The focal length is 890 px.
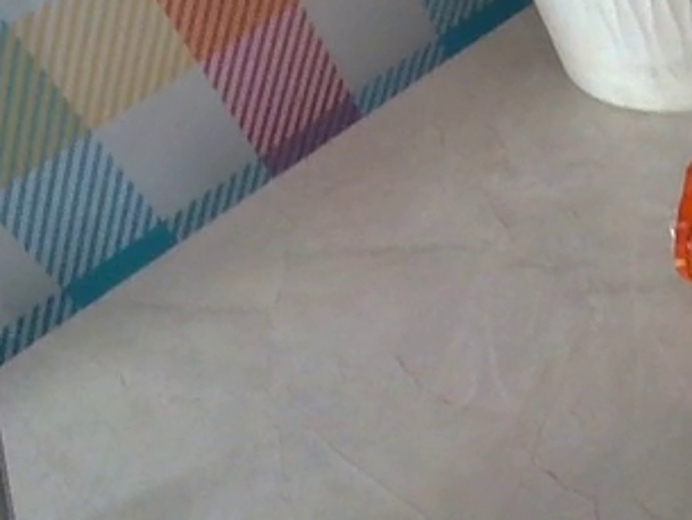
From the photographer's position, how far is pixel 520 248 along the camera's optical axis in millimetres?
471

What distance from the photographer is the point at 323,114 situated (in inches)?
27.99

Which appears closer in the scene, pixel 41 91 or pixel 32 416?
pixel 32 416

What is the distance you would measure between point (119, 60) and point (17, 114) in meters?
0.075

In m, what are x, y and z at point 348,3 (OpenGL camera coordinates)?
(0.003, 0.194, -0.677)

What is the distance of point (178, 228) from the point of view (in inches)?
27.72

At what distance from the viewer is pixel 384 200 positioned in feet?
1.842

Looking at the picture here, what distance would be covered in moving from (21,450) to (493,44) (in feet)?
1.343

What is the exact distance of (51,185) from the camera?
65.2cm

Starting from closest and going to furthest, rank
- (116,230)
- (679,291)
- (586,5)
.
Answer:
(679,291) → (586,5) → (116,230)

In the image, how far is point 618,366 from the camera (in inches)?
15.19

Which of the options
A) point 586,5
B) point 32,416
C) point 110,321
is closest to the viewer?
point 586,5

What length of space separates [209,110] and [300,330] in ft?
0.772

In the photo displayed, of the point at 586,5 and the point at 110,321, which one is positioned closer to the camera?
the point at 586,5

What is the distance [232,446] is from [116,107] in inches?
11.36

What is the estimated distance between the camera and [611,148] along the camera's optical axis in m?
0.496

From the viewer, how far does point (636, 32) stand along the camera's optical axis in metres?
0.463

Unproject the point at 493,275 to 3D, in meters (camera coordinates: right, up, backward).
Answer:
(0.078, -0.008, -0.466)

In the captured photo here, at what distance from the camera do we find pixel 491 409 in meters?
0.402

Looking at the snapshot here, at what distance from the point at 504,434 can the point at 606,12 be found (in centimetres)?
23.4

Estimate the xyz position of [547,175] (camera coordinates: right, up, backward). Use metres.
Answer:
(0.117, 0.048, -0.504)

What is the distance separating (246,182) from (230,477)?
1.021 ft

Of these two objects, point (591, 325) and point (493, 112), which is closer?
point (591, 325)
